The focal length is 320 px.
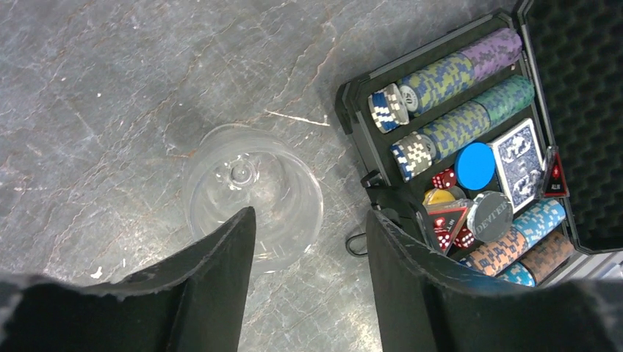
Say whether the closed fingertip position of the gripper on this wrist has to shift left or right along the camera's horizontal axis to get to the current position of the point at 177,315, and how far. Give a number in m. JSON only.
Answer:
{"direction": "left", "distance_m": 0.026}

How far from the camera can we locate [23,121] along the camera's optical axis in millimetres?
245

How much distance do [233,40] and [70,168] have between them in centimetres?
17.5

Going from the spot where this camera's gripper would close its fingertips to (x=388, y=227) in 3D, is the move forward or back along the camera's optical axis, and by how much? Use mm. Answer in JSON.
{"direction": "back", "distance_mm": 32}

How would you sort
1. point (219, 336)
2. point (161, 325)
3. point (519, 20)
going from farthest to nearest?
1. point (519, 20)
2. point (219, 336)
3. point (161, 325)

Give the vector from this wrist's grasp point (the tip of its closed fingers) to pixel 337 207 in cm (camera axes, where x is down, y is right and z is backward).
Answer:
(1.5, 2.5, -19.7)

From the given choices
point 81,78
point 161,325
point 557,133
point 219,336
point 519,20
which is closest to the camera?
point 161,325

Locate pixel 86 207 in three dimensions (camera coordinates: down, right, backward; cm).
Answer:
(2.6, -19.6, -26.7)

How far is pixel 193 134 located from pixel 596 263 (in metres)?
0.630

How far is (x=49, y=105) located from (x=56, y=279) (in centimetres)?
14.5

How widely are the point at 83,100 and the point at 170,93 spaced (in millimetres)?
66

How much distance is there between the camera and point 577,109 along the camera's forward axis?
35.4cm

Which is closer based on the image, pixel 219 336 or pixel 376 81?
pixel 219 336

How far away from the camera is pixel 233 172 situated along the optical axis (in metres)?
0.304

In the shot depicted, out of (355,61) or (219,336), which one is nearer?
(219,336)

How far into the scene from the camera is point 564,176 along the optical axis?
38.6cm

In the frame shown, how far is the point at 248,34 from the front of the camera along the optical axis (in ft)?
0.959

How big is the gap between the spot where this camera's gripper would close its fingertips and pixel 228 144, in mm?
177

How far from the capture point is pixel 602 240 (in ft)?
1.321

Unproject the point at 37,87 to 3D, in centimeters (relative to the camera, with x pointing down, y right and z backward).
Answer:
(-7.0, -21.8, -24.6)

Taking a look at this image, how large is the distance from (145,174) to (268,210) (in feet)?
0.382

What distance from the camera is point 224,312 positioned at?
0.315ft

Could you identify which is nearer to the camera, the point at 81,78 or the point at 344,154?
the point at 81,78

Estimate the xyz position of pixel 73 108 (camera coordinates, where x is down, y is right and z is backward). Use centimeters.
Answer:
(-5.6, -19.7, -25.5)

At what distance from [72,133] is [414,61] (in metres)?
0.304

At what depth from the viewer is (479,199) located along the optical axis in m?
0.338

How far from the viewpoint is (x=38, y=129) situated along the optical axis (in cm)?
24.9
